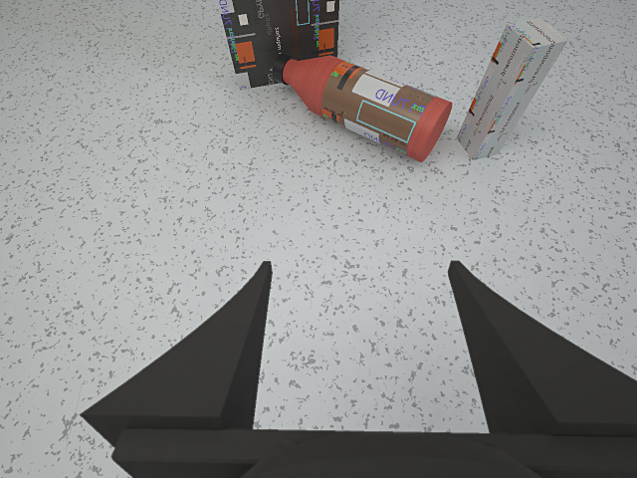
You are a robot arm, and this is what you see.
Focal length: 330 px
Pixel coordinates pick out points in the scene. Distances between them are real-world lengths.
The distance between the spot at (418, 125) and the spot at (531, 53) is 4 inches.
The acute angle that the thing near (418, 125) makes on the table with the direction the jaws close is 34 deg.
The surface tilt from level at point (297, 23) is 90 deg.
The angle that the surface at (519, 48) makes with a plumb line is 0 deg.
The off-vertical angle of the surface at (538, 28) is 90 deg.
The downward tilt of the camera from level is 59 deg.
